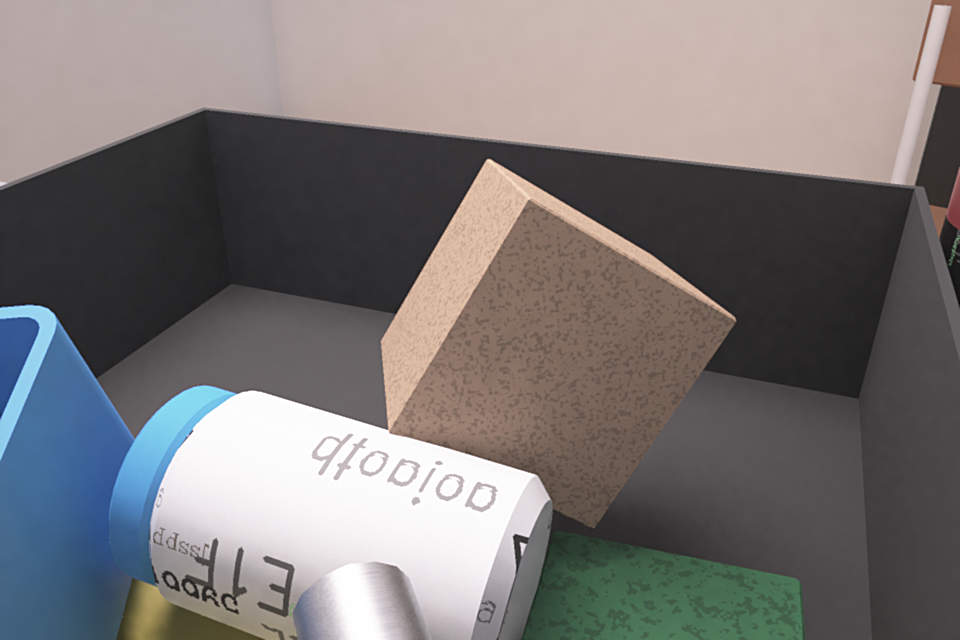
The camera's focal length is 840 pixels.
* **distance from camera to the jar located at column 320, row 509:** 9.4 inches
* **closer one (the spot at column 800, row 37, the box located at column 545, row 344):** the box located at column 545, row 344
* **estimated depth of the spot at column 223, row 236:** 21.5 inches
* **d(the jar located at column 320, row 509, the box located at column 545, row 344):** 3.3 inches
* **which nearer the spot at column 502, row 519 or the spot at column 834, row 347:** the spot at column 502, row 519
